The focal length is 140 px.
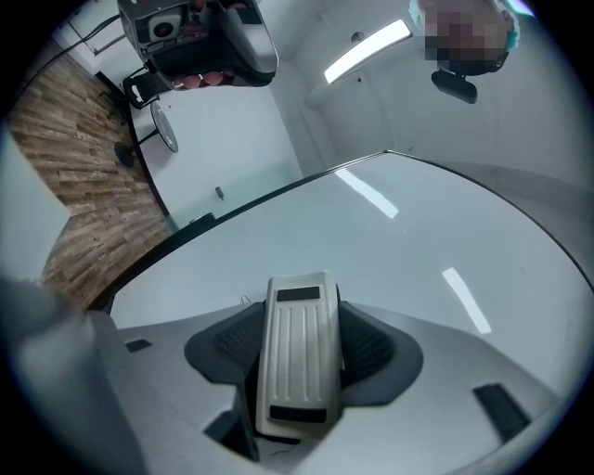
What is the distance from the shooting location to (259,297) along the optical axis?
0.427 feet

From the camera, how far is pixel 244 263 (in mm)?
165

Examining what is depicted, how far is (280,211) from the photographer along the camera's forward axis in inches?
9.23

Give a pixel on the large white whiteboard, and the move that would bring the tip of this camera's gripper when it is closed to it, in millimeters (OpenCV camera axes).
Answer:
(391, 242), offset (112, -47, 39)

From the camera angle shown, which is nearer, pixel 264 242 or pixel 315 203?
pixel 264 242

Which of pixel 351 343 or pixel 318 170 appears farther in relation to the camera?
pixel 318 170

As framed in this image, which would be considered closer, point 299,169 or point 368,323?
point 368,323

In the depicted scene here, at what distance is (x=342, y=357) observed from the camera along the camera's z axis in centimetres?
7.1

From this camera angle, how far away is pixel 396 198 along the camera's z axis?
20.1cm

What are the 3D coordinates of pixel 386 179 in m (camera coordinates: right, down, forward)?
(0.180, -0.119, 0.253)

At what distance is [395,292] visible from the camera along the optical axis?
0.107 metres

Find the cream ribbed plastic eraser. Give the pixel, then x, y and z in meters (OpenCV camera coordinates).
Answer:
(298, 357), at (-0.001, 0.074, 0.071)

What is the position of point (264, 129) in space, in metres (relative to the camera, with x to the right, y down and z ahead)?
(-0.563, -1.751, 1.924)

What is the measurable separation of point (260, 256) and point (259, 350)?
4.22 inches

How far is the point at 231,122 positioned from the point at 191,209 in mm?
1438

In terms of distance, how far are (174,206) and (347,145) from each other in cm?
301.9

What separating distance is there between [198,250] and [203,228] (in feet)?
0.192

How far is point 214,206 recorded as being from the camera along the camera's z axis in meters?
1.919

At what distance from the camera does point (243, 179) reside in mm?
2019
